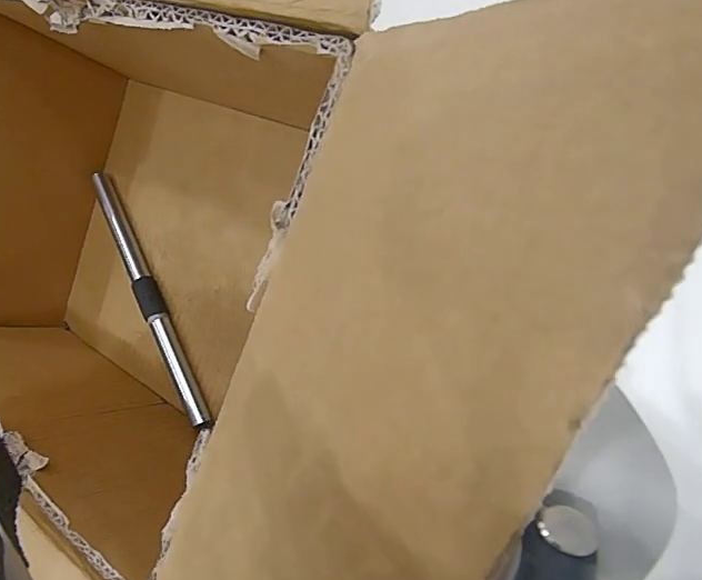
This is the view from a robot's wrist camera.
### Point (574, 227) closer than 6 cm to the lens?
No

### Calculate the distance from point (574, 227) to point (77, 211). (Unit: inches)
17.1 in

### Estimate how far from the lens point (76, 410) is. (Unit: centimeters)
32.6 cm

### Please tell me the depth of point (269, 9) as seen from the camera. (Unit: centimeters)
18.5 cm

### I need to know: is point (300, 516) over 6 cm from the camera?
Yes

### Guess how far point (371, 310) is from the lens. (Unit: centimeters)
13.0 cm

